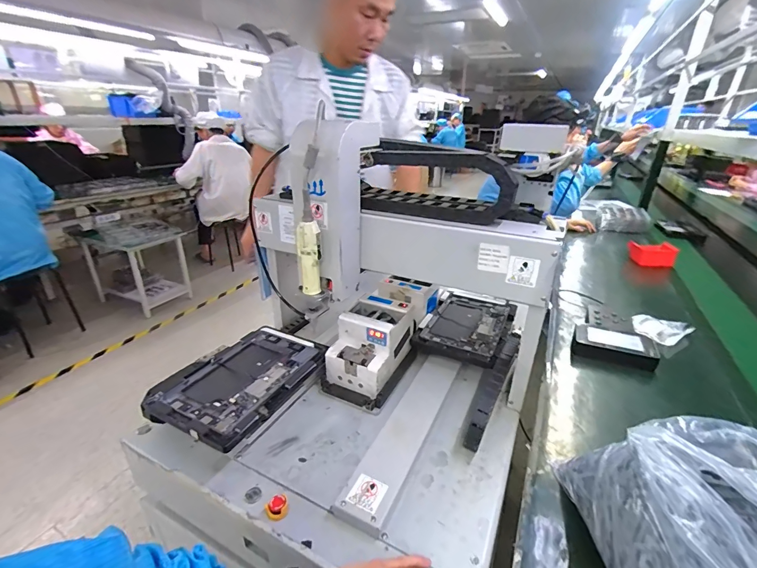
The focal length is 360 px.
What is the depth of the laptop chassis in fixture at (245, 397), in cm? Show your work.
Edge pixels: (142, 413), (326, 347)
True size ≈ 39.1 cm
Size in the image = sqrt((326 - 142)^2 + (413 - 347)^2) = 195 px
Distance = focal length * true size / size in the image = 360 * 39.1 / 195 = 72.2 cm
